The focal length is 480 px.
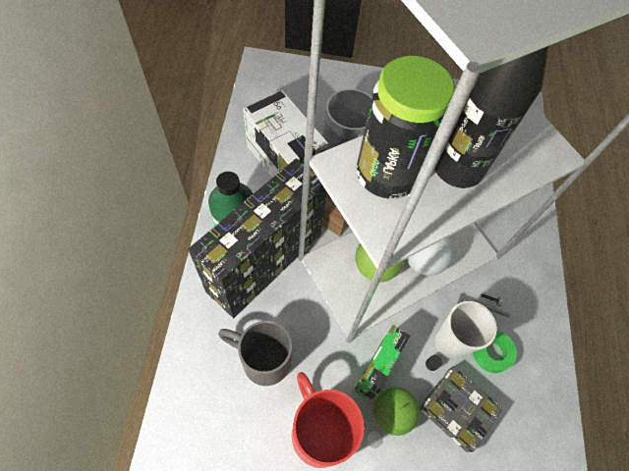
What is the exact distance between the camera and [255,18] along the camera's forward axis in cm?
202.8

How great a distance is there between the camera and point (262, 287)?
73.7 cm

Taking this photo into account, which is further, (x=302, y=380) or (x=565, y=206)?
(x=565, y=206)

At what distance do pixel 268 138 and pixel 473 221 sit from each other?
36.9 centimetres

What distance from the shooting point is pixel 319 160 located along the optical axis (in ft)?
1.746

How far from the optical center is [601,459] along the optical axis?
132.0 centimetres

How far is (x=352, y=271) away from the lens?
0.763 m

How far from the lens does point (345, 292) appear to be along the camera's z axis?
0.746 meters

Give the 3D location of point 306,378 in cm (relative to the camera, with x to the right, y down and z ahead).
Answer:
(-1.0, 17.6, 59.8)

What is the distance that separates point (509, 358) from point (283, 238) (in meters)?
0.375

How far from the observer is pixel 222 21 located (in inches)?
79.07

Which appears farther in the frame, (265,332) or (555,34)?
(265,332)

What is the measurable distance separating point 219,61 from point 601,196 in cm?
152.8

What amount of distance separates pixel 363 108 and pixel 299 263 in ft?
0.980

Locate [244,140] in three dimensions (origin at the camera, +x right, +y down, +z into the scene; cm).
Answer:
(-12.5, -16.9, 87.3)

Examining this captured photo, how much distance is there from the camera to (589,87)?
6.463 ft

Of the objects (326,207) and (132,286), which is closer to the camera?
(326,207)
